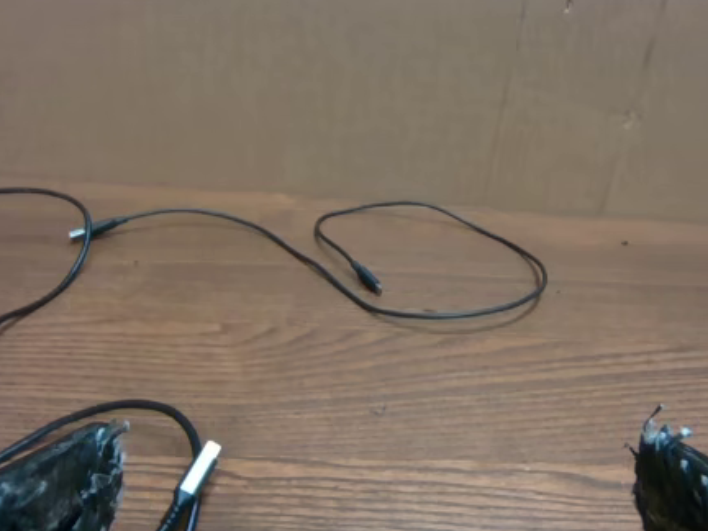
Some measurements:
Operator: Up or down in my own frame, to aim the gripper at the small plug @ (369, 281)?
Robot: Down
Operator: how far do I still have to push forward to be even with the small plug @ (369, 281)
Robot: Approx. 0.33 m
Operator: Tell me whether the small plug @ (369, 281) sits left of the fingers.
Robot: Yes
